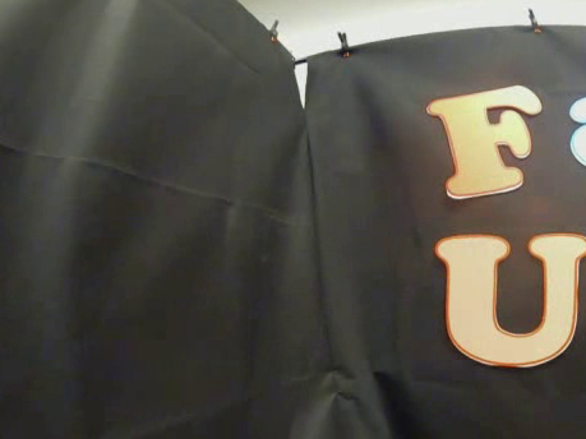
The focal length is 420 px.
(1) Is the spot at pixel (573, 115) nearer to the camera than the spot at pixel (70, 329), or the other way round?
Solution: Closer: the spot at pixel (70, 329)
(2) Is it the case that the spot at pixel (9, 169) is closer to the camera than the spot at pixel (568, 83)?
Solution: Yep.
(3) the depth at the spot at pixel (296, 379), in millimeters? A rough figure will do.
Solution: Around 840 mm.
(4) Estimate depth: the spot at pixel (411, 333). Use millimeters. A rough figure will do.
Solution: Roughly 865 mm from the viewpoint.
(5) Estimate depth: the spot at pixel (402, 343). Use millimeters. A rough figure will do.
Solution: It's about 873 mm away.
